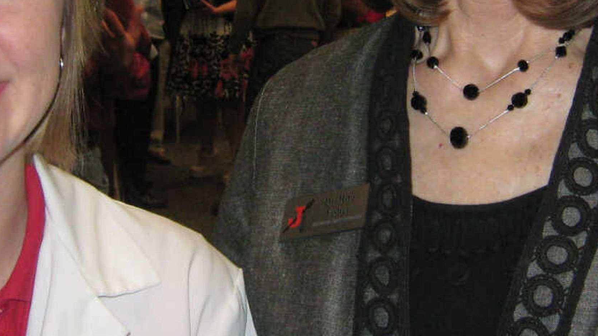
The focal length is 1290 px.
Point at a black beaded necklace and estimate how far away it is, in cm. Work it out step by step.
Pixel: (475, 91)
Endpoints: (412, 96), (565, 55)
Span in pixels = sqrt((565 - 412)**2 + (96 - 55)**2) = 158 px
True span ~ 11.8 cm
Distance from the camera = focal length * true span / span in pixels = 1290 * 11.8 / 158 = 96.3 cm
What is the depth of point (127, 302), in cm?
91.3
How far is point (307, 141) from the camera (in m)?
1.00
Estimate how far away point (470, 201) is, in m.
0.91
